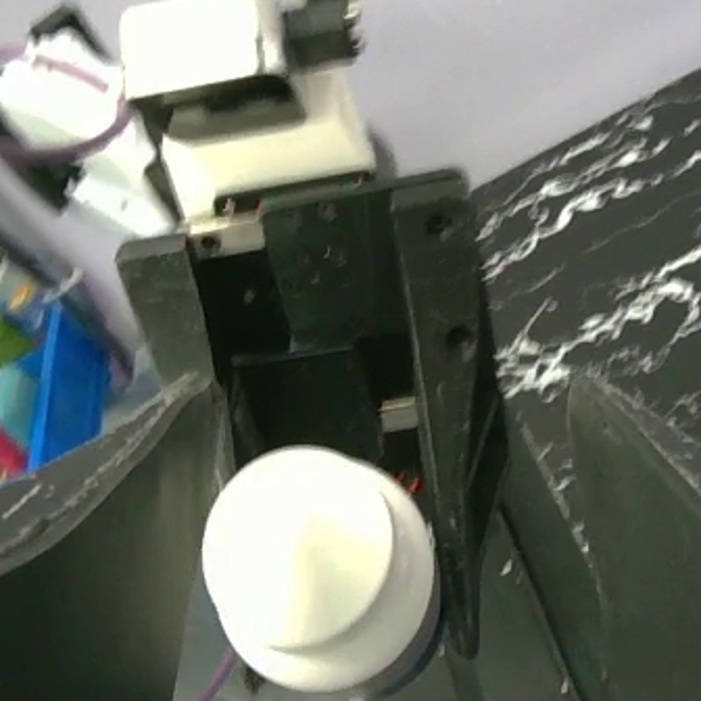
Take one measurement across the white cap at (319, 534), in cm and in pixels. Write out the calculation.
True span ≈ 5.1 cm
Edge pixels: (319, 449), (319, 691)
Apparent span = 691 - 449 = 242 px
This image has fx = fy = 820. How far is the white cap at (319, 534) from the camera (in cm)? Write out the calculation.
Depth = focal length · true span / apparent span = 820 · 5.1 / 242 = 17.3 cm
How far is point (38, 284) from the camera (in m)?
0.740
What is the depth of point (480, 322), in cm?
22.4
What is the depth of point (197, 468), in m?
0.131
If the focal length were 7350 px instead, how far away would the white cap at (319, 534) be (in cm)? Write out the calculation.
Depth = focal length · true span / apparent span = 7350 · 5.1 / 242 = 154.9 cm
